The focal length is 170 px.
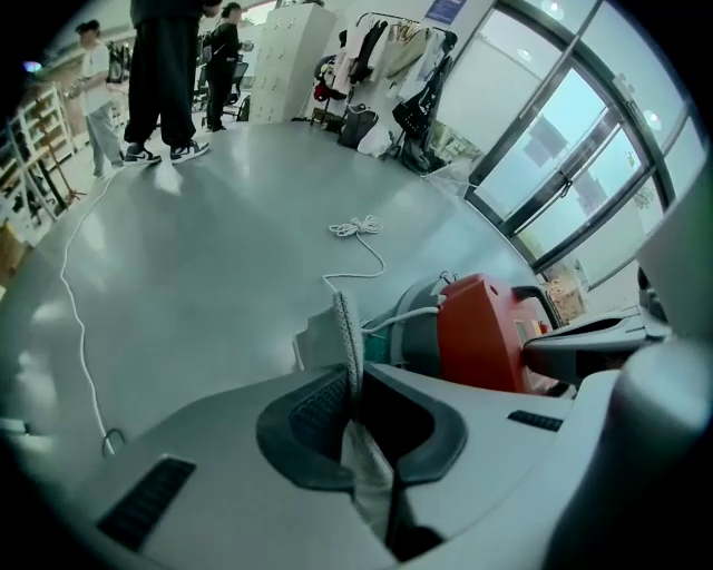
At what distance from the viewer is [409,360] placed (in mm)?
177

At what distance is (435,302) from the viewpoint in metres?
0.18

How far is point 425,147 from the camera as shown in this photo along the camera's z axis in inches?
60.57

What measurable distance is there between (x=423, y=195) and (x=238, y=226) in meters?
1.47

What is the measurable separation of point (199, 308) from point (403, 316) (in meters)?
0.54

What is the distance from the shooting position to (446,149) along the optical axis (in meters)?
1.68

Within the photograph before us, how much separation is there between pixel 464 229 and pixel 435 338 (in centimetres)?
155.8

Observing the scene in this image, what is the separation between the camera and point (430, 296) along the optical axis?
200mm

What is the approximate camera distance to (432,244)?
0.96 m

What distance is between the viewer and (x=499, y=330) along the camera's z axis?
0.357ft

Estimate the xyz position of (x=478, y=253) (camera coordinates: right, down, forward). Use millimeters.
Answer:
(1014, -244, 1195)

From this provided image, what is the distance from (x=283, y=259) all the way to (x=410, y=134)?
1867mm

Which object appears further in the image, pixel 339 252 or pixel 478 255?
pixel 478 255

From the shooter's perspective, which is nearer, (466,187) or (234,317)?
(234,317)

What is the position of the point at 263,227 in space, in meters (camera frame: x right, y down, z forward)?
(-0.359, -0.218, 0.600)

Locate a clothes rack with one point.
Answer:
(391, 66)

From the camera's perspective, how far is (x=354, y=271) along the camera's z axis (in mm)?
644
